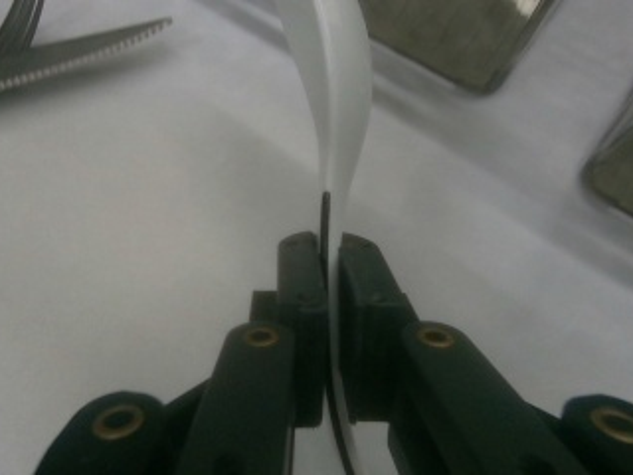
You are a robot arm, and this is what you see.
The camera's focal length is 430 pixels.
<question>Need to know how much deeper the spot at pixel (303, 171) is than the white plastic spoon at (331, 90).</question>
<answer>6.4 cm</answer>
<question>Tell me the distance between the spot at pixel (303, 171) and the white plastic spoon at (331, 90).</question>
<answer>6.5 cm</answer>
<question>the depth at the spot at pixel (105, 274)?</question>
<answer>14.7 cm</answer>
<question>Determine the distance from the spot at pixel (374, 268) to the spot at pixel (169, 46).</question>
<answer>14.8 cm</answer>
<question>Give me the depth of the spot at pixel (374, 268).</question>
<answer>8.5 cm</answer>
